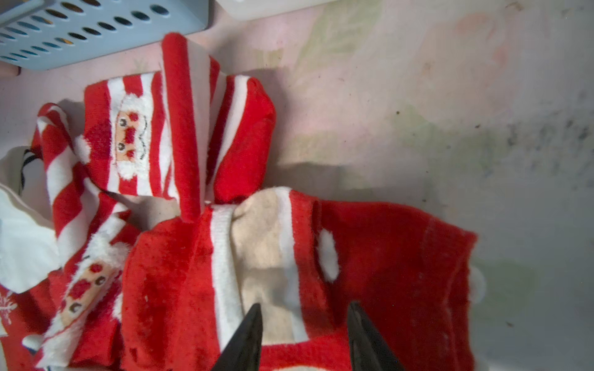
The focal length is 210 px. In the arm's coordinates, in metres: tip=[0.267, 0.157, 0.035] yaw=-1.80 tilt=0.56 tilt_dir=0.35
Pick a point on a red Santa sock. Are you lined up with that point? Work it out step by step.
Red Santa sock: at (180, 125)
Where the gripper would land: (303, 306)
Offset right in the image ≈ -0.056 m
Offset up in the image ≈ 0.079 m
Image right, in the arm's axes = (cos(yaw), sin(yaw)) = (cos(-1.80), sin(-1.80)) = (-0.227, -0.974)
Image up, in the arm's axes = (-sin(yaw), cos(yaw)) = (0.974, -0.227)
Move = offset right × image right + offset up × image up = -0.056 × (-0.227, -0.974) + 0.079 × (0.974, -0.227) = (0.090, 0.037) m
Goal = tip + move = (0.267, 0.157) + (0.090, 0.037) = (0.357, 0.194) m
Distance to move = √(0.090² + 0.037²) = 0.097 m
Lined up (within 0.02 m)? 0.097 ≥ 0.02, so no
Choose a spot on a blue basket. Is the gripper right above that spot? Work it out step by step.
Blue basket: at (54, 34)
Where the gripper would land: (303, 306)
Offset right in the image ≈ -0.161 m
Offset up in the image ≈ 0.142 m
Image right, in the arm's axes = (cos(yaw), sin(yaw)) = (cos(-1.80), sin(-1.80)) = (-0.227, -0.974)
Image up, in the arm's axes = (-sin(yaw), cos(yaw)) = (0.974, -0.227)
Move = offset right × image right + offset up × image up = -0.161 × (-0.227, -0.974) + 0.142 × (0.974, -0.227) = (0.175, 0.125) m
Goal = tip + move = (0.267, 0.157) + (0.175, 0.125) = (0.442, 0.282) m
Distance to move = √(0.175² + 0.125²) = 0.215 m
Lined up (within 0.02 m)? 0.215 ≥ 0.02, so no
